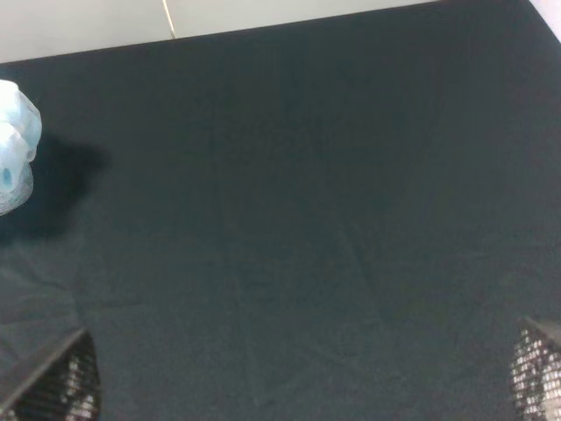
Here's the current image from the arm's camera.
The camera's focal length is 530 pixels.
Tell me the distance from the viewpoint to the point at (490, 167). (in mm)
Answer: about 502 mm
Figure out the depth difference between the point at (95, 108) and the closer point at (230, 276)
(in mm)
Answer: about 146 mm
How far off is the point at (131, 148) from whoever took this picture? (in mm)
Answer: about 546 mm
